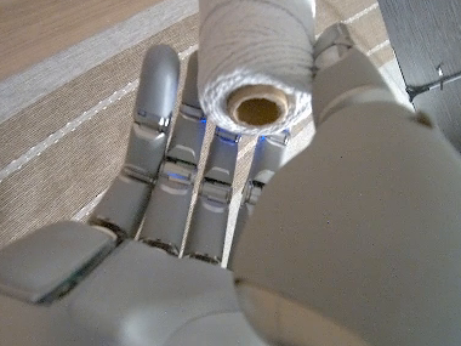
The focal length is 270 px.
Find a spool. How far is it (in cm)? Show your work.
Location: (256, 38)
Opposite edges: (198, 50), (313, 50)
Span in pixels = 313 - 198 = 115 px
Physical span: about 4.3 cm
Depth = focal length * physical span / span in pixels = 270 * 4.3 / 115 = 10.1 cm
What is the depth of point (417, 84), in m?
1.678
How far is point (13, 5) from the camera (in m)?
0.279
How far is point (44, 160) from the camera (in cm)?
39.1
